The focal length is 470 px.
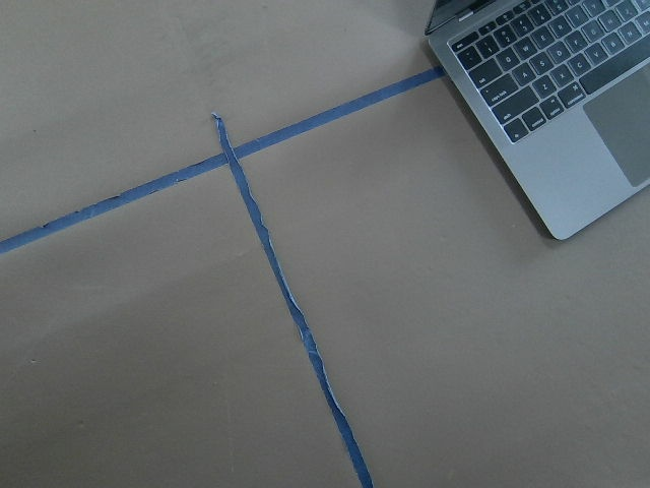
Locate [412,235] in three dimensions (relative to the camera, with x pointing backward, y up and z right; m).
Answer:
(-0.406, 0.010, 0.075)

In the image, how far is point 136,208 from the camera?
396mm

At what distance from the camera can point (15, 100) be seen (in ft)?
1.304

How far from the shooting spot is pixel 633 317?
41.1 cm

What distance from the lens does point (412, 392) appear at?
1.304 feet

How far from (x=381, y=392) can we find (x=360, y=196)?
167 millimetres

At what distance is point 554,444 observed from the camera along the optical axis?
1.313 ft

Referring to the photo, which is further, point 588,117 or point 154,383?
point 588,117

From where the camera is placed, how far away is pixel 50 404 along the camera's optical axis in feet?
1.253

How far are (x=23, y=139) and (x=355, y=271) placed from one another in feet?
0.987

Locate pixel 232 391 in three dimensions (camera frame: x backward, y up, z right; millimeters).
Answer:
(-390, -120, -77)

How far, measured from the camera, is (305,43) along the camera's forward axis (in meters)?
0.413

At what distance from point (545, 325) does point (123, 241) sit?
0.366m

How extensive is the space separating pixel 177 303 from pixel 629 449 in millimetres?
404

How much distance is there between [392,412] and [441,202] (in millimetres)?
182

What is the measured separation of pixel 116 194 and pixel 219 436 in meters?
0.218

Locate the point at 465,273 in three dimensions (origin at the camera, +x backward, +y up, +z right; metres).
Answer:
(-0.406, -0.023, 0.120)

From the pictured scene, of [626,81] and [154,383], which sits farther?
[626,81]

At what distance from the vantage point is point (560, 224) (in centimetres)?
40.6

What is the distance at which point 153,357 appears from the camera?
1.275 feet

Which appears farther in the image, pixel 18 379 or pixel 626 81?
pixel 626 81
